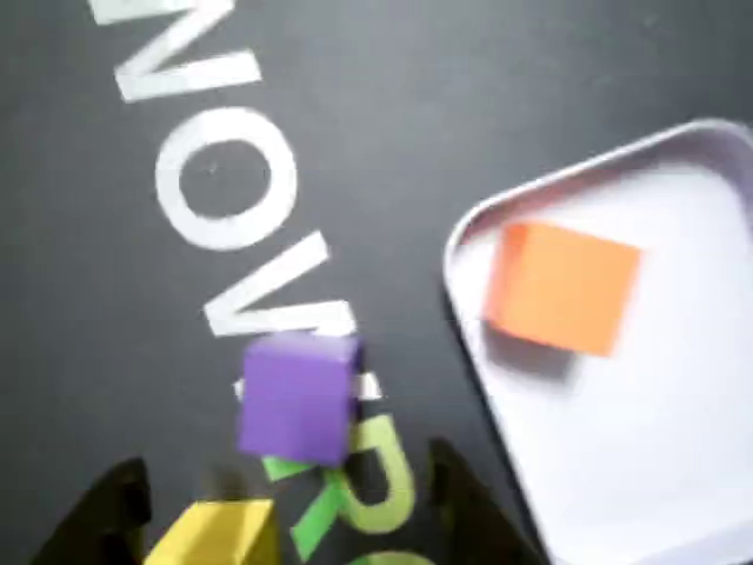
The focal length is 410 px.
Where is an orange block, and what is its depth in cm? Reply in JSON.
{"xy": [560, 283], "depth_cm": 8.4}
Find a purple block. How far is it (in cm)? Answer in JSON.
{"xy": [299, 403], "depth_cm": 8.8}
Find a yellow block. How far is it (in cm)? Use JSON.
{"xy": [215, 532], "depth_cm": 10.3}
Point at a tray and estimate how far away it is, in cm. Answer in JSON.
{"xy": [628, 444], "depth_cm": 10.9}
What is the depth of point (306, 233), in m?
0.110
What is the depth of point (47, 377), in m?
0.118
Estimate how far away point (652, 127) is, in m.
0.103
